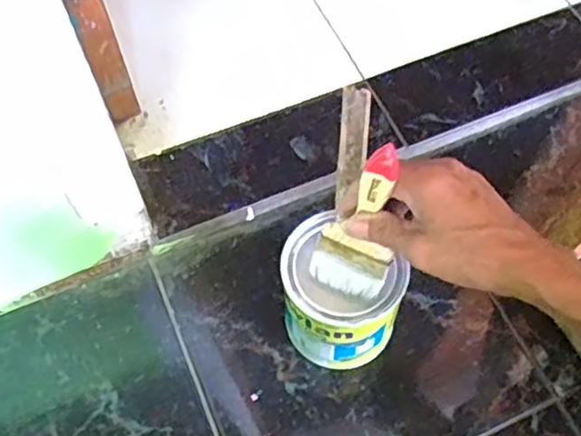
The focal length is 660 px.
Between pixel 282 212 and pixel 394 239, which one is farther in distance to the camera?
pixel 282 212

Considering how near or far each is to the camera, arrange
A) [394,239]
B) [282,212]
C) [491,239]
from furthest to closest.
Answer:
[282,212] > [394,239] > [491,239]

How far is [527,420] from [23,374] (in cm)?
47.8

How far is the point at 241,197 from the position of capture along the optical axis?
2.395ft

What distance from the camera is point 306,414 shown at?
0.610 meters

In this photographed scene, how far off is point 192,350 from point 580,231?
1.243ft

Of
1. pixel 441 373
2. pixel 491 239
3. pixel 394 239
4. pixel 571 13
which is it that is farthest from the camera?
pixel 571 13

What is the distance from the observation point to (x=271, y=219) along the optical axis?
2.344ft

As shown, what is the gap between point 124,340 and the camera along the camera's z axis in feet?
2.126

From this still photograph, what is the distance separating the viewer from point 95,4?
61.1 cm

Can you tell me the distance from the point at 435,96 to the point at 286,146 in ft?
0.643

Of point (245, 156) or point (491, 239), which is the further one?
point (245, 156)

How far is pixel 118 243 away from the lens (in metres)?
0.664

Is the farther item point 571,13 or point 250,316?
point 571,13

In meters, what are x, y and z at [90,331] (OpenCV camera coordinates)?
(-0.196, 0.111, 0.655)

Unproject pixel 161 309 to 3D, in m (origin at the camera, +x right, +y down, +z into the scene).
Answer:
(-0.129, 0.092, 0.664)

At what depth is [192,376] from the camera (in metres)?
0.630

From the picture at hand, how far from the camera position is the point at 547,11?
847mm

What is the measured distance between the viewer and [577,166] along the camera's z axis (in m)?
0.761

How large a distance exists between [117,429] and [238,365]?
0.123 metres

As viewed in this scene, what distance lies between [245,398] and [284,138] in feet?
0.942

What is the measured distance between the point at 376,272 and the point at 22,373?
362 mm

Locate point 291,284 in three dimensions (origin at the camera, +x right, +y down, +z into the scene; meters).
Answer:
(0.001, 0.055, 0.546)
